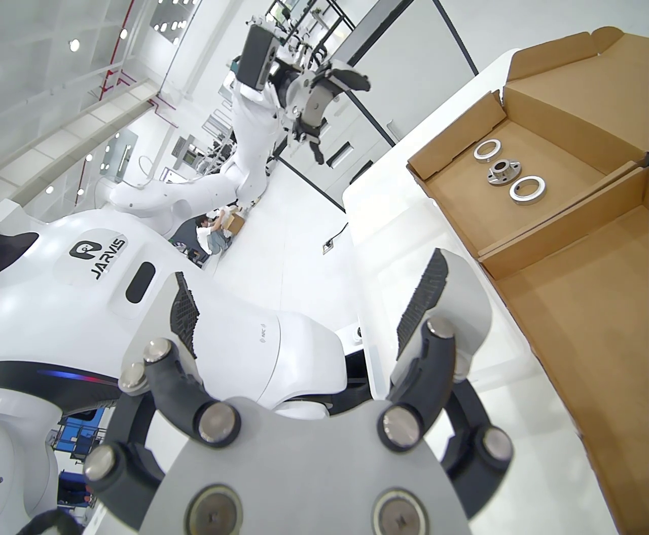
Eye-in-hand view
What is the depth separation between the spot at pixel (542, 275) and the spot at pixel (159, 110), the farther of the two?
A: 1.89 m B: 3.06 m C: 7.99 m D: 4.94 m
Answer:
D
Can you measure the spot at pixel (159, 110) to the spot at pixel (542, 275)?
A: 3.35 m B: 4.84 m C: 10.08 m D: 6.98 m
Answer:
D
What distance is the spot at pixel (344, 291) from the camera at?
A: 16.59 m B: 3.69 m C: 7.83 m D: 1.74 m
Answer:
D
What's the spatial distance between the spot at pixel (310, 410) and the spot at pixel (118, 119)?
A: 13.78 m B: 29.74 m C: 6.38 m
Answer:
C
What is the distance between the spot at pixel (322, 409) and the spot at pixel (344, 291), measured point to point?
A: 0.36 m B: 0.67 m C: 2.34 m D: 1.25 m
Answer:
D
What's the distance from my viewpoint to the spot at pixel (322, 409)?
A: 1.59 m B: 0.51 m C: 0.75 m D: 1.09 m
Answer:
B
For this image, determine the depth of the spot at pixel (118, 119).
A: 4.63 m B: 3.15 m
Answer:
A
